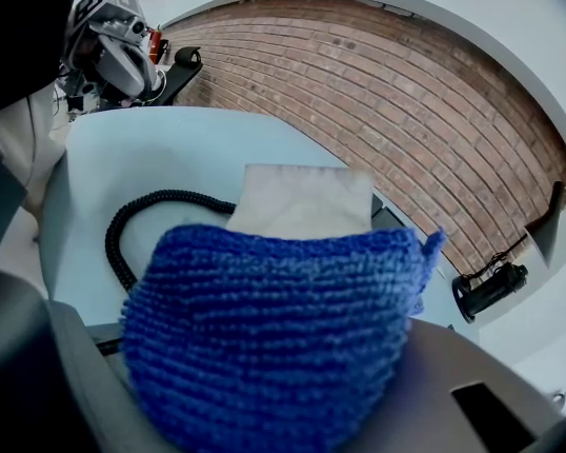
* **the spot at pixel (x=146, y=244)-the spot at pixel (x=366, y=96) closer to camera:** The spot at pixel (x=146, y=244).
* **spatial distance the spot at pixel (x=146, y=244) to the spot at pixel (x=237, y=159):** 23 cm.
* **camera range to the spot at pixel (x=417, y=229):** 48 cm.
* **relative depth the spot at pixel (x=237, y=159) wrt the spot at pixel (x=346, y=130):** -24 cm.
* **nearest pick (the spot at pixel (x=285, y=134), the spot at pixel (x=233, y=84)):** The spot at pixel (x=285, y=134).
